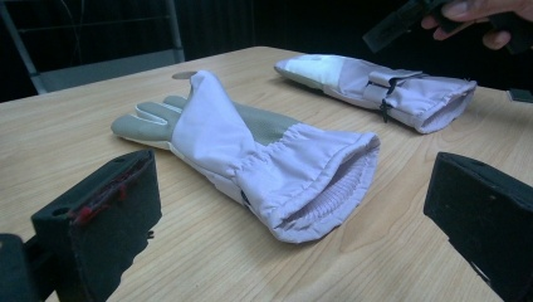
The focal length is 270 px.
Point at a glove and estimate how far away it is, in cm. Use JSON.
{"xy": [424, 100], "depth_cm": 27.0}
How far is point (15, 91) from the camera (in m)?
1.29
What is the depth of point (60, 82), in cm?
137.3
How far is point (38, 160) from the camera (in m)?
0.25
